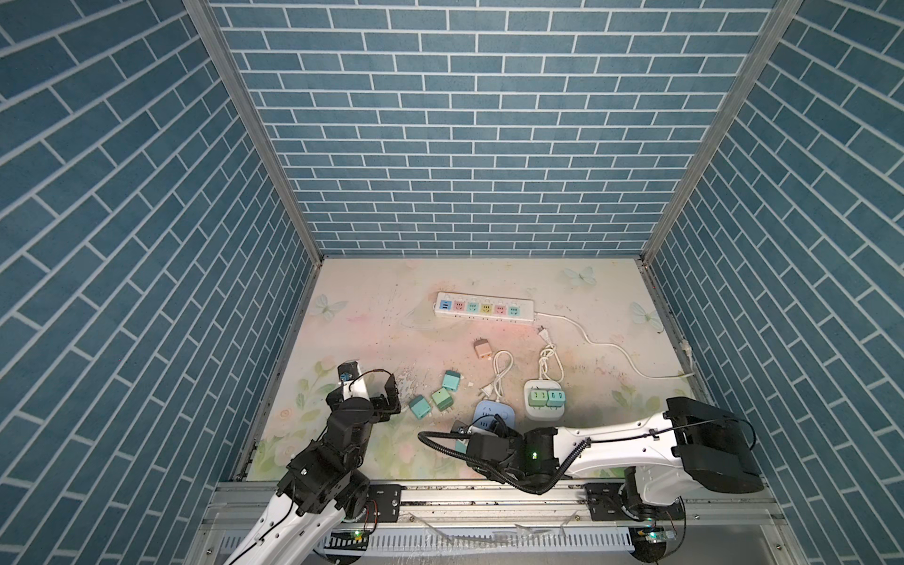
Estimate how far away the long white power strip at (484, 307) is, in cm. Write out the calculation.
Edge pixels: (433, 303), (534, 311)
Actual size ~ 31.0 cm
Size in the image = sqrt((534 - 433)**2 + (311 - 303)**2) = 101 px
Focal length ~ 350 px
Depth = focal length * actual size / size in the image = 350 * 31.0 / 101 = 107.4 cm
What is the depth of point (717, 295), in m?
0.93
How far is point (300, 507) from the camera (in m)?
0.52
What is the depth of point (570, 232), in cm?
119.4
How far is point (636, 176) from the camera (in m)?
1.03
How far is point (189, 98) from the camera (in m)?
0.70
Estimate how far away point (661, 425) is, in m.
0.47
